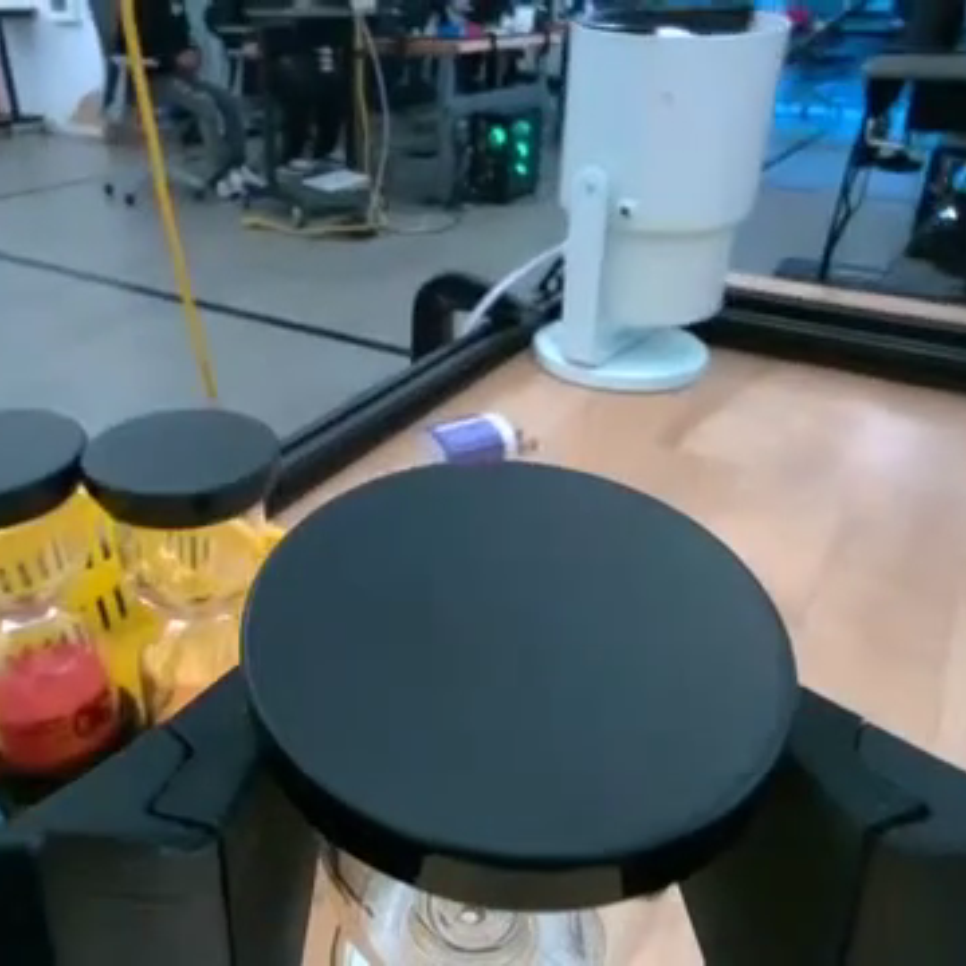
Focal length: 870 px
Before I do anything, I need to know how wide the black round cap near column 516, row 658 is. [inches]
Width-wise, the black round cap near column 516, row 658 comes in at 1.8 inches.
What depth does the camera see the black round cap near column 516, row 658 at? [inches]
The distance from the camera to the black round cap near column 516, row 658 is 2.9 inches.
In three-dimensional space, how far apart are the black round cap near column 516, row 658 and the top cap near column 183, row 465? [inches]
The direct distance between the black round cap near column 516, row 658 and the top cap near column 183, row 465 works out to 5.5 inches.
